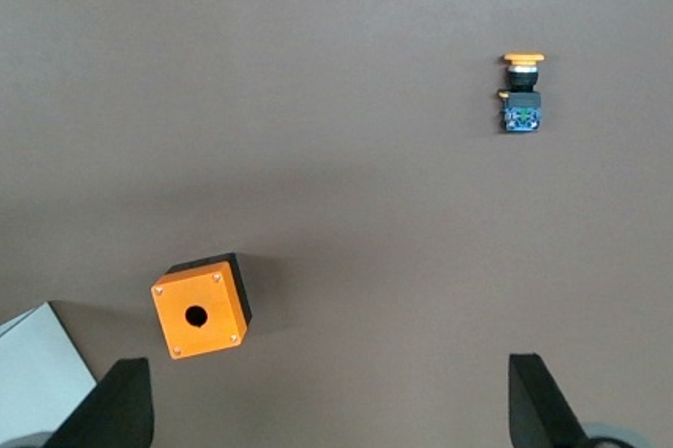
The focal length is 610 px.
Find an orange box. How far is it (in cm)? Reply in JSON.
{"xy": [200, 299], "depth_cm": 58.9}
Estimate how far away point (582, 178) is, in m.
0.64
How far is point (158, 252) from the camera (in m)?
0.65
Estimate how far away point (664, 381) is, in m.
0.67
